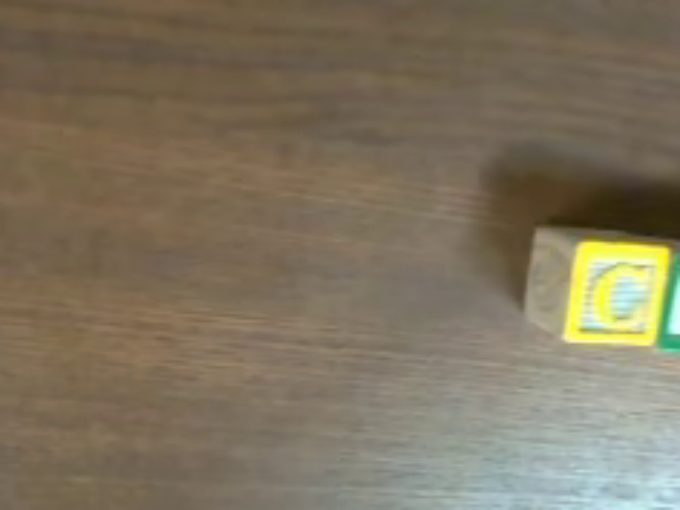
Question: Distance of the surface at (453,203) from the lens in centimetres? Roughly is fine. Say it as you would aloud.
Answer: twenty-nine centimetres

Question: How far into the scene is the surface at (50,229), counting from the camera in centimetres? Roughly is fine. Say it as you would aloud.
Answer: twenty-six centimetres

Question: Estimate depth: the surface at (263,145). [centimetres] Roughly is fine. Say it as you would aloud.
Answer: twenty-seven centimetres

